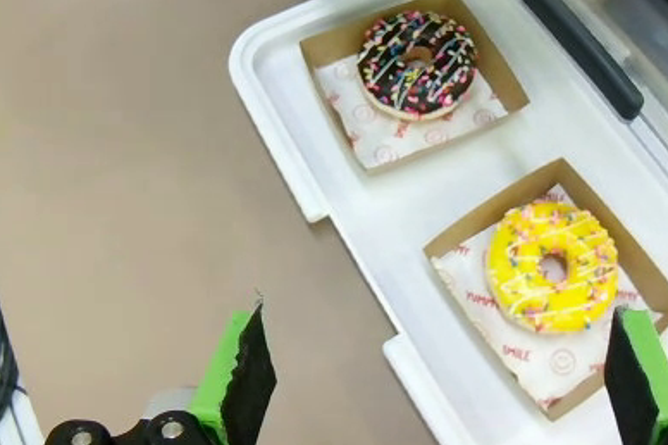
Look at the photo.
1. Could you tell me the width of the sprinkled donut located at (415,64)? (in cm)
9.1 centimetres
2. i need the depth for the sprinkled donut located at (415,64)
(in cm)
47.8 centimetres
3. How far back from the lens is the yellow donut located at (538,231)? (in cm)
41.9 centimetres
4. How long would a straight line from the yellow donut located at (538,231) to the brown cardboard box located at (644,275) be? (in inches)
3.4 inches
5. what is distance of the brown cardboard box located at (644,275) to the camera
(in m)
0.421 metres
